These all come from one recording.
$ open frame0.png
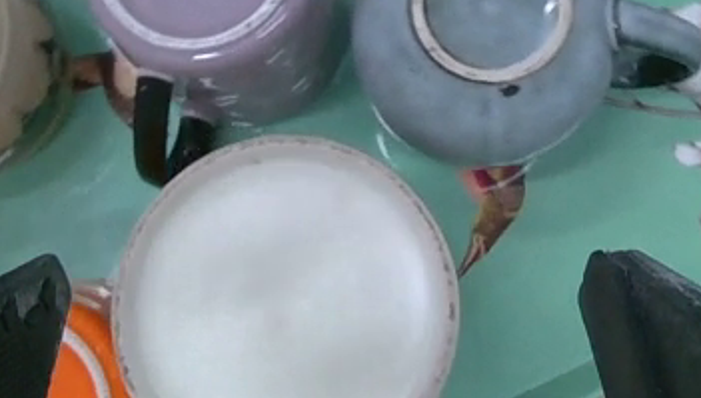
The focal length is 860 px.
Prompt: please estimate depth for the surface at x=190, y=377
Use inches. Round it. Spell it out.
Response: Ten inches

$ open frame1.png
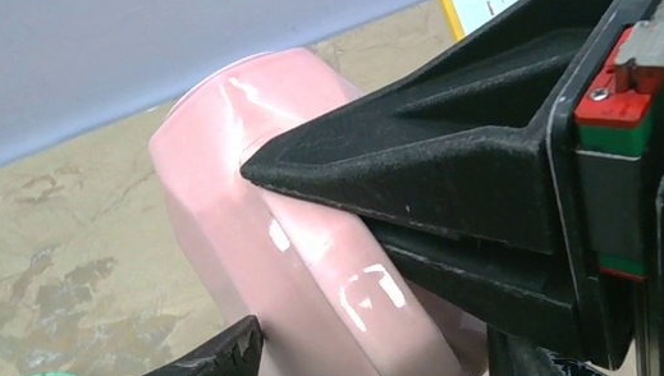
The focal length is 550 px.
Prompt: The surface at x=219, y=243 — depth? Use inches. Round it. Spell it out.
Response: Six inches

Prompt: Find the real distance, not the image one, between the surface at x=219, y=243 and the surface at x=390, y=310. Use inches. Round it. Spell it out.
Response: Two inches

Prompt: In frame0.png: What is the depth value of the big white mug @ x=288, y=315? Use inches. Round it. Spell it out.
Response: Ten inches

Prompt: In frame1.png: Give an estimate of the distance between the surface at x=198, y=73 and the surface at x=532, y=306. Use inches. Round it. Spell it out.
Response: Twenty-four inches

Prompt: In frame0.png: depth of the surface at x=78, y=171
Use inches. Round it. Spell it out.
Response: Fifteen inches

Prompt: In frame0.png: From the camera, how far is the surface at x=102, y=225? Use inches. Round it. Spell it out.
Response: Fifteen inches

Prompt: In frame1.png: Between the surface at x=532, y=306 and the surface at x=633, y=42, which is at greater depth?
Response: The surface at x=532, y=306

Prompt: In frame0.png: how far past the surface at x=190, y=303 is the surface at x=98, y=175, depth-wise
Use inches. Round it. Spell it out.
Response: Five inches

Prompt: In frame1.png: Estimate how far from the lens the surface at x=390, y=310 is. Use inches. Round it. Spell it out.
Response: Four inches

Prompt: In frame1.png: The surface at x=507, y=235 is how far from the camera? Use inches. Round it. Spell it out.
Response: Three inches

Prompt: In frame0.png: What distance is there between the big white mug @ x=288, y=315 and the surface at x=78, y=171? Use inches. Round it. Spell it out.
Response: Seven inches

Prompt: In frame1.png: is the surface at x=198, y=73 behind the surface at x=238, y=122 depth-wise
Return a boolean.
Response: True

